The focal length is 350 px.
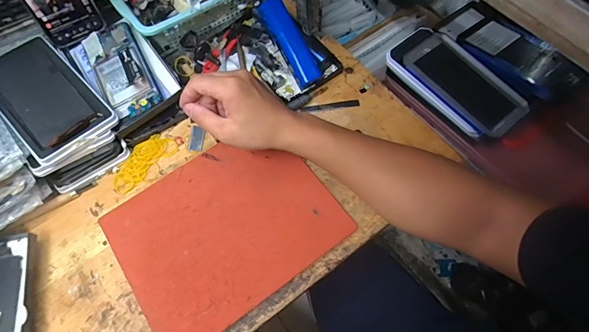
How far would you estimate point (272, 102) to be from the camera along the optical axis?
15.50 inches

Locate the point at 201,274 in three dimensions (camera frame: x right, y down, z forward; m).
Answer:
(-0.109, 0.126, 0.406)

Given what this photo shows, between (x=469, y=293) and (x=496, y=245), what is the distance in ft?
1.99

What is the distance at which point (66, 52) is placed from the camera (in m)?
0.49

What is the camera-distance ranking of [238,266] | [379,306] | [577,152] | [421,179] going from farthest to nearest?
[379,306]
[577,152]
[238,266]
[421,179]

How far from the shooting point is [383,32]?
650 millimetres

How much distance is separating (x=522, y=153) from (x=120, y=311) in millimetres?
546

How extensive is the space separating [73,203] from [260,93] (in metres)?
0.29

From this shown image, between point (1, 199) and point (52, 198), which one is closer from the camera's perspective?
point (1, 199)

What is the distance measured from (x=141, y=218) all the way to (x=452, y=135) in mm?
434

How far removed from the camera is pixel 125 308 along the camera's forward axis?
39.8cm

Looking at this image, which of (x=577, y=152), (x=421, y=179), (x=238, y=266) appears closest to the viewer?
(x=421, y=179)

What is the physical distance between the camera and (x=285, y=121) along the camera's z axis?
38.8 centimetres

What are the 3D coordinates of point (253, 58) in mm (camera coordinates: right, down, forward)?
(-60, -158, 511)

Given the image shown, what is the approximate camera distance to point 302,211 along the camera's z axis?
1.415ft

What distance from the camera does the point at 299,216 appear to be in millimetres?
429

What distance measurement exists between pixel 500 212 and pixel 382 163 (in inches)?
4.85

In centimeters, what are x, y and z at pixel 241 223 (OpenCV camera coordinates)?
(-6.5, 7.1, 42.8)

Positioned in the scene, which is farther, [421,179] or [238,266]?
[238,266]

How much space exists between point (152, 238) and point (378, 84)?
36.6 centimetres

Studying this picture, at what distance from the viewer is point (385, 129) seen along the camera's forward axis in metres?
0.47

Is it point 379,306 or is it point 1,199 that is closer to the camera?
point 1,199

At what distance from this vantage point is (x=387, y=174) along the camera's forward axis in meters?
0.38
